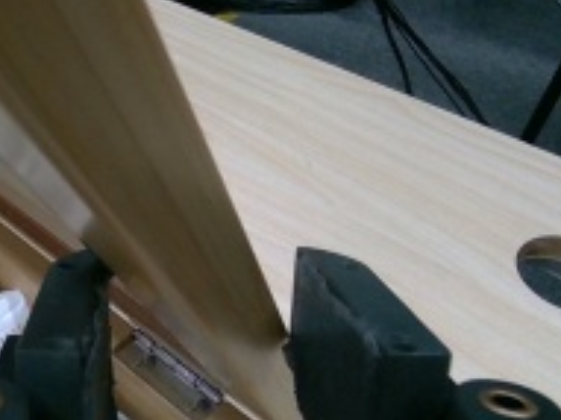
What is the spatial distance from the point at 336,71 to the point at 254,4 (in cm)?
138.8

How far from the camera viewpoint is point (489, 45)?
67.79 inches

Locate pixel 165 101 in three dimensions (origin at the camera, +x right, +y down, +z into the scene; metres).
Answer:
(-0.011, -0.010, 0.061)

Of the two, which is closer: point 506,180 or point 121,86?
point 121,86

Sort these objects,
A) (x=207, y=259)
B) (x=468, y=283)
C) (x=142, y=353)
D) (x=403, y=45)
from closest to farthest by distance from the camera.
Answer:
1. (x=207, y=259)
2. (x=142, y=353)
3. (x=468, y=283)
4. (x=403, y=45)

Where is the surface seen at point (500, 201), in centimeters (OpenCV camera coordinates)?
(11.8, -0.4, 38.5)

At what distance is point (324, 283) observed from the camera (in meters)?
0.090

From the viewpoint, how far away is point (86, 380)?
0.068 m

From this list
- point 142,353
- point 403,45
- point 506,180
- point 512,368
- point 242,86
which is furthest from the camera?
point 403,45

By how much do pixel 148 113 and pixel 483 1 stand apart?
1.968m

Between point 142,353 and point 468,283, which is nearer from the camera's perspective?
point 142,353

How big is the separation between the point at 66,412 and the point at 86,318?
0.47 inches

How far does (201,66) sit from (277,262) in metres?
0.185

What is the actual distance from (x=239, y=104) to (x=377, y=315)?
0.359 m

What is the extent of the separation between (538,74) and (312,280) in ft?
5.507

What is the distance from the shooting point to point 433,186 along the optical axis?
1.271ft

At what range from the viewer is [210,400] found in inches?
7.70

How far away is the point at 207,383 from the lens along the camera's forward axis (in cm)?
19.9

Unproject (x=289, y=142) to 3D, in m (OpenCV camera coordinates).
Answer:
(0.003, -0.041, 0.405)

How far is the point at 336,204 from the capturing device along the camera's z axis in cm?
37.0

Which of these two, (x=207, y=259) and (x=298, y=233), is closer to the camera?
(x=207, y=259)

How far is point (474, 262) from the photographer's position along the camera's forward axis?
0.349 m

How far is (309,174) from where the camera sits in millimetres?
385
